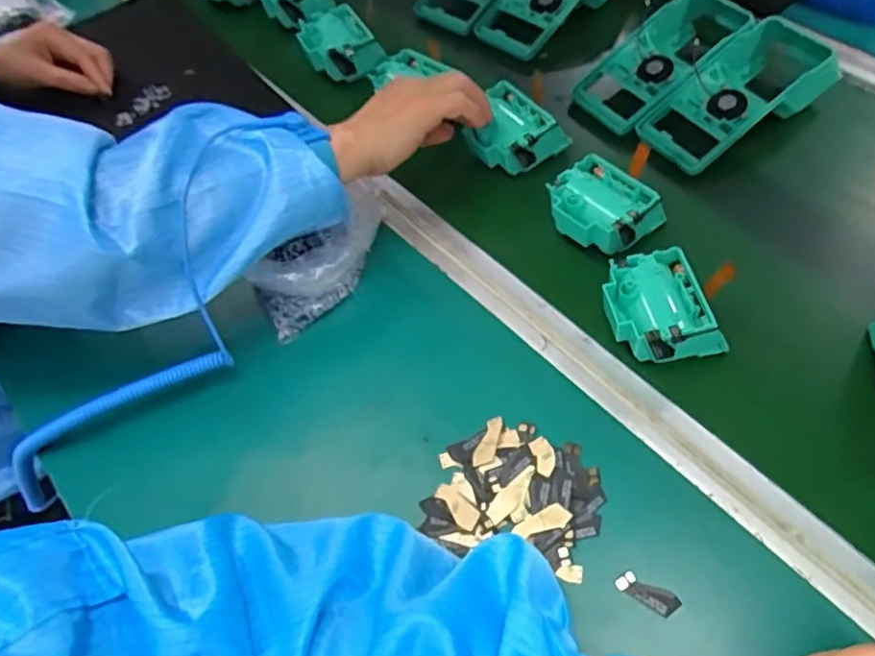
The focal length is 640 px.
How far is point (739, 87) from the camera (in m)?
0.56
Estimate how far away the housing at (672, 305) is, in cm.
46.1
